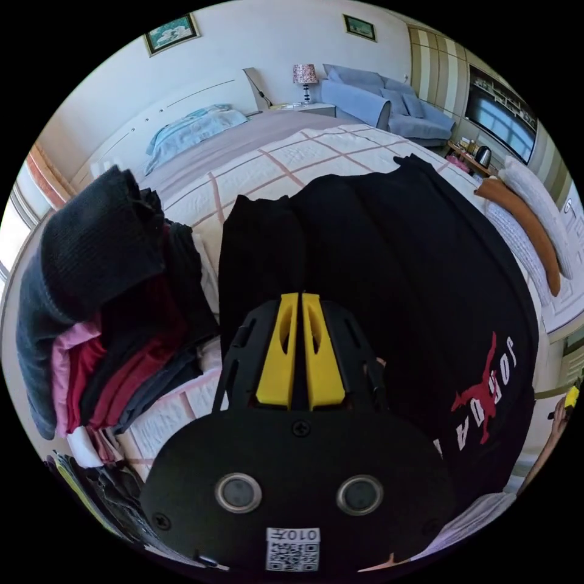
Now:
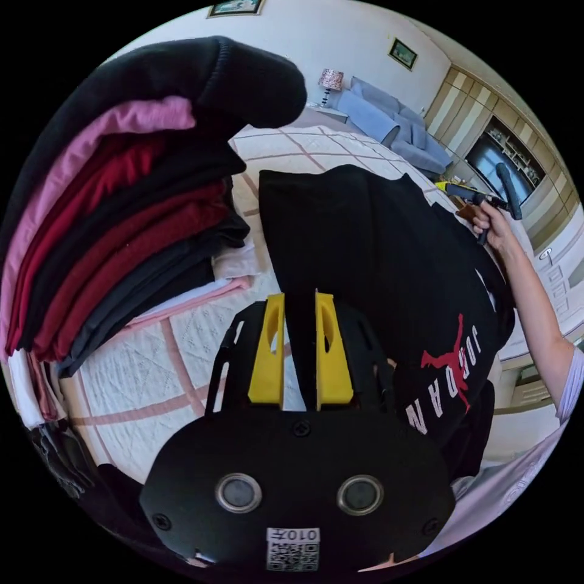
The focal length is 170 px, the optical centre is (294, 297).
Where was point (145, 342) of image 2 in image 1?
[172, 410]
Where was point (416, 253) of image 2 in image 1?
[427, 277]
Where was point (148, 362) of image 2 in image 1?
[176, 423]
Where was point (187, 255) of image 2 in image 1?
[171, 367]
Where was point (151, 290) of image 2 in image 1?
[159, 387]
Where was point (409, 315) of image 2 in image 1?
[413, 368]
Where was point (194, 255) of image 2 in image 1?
[177, 365]
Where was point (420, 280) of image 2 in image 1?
[432, 315]
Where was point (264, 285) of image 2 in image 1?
hidden
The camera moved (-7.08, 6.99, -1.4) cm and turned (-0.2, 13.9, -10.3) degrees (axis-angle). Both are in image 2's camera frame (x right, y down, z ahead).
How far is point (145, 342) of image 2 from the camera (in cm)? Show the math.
Same point in image 1: (172, 410)
Lens distortion: too large to triangulate
Depth by eye ~ 13.3 cm
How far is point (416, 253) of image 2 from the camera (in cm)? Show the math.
Same point in image 1: (427, 277)
Lens distortion: too large to triangulate
Depth by eye ~ 22.5 cm
